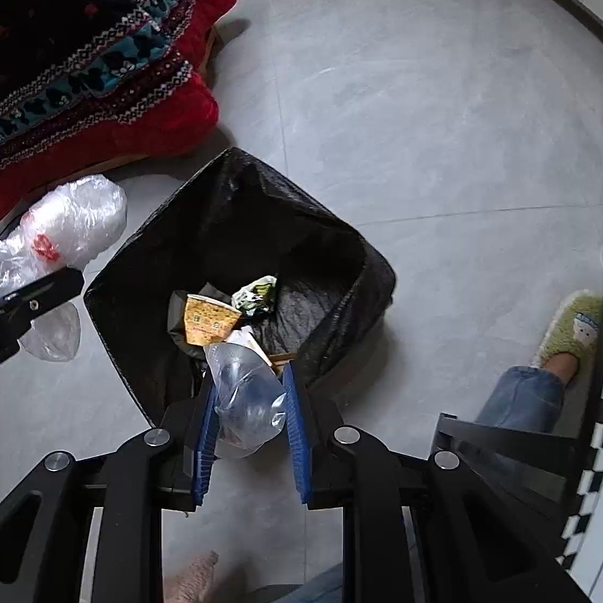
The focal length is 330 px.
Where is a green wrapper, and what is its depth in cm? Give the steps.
Location: (257, 296)
Edge pixels: (236, 309), (275, 290)
Size in pixels = √((275 − 236)² + (309 − 290)²) = 43 px
Actual size ≈ 7.6 cm
Depth = focal length × actual size / size in pixels = 330 × 7.6 / 43 = 58.3 cm
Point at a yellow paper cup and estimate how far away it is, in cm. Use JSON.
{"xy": [210, 316], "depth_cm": 55.8}
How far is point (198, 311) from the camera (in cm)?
55.4
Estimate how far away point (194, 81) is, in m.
0.565
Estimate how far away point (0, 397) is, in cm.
76.7
